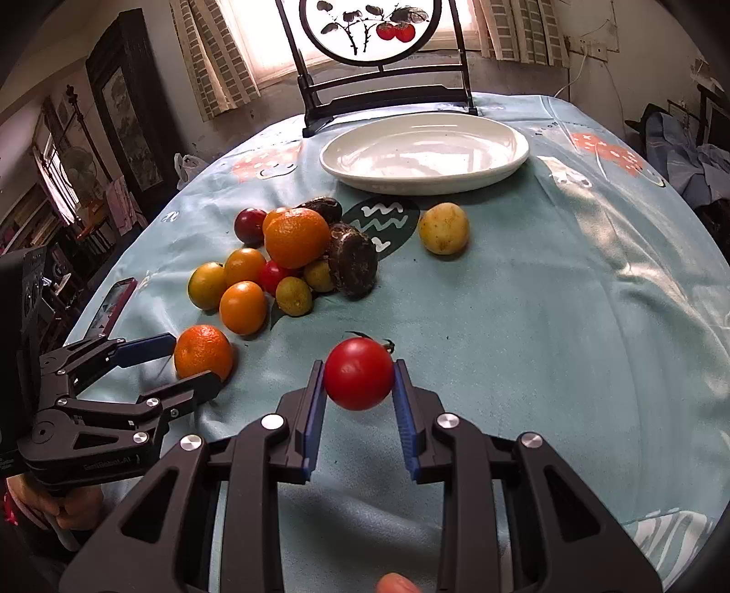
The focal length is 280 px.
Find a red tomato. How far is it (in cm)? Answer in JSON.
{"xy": [358, 369], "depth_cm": 10.3}
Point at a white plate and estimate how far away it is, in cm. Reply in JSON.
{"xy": [434, 153], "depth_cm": 31.8}
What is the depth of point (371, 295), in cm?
19.4
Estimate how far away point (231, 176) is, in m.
0.44
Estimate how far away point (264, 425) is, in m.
0.07
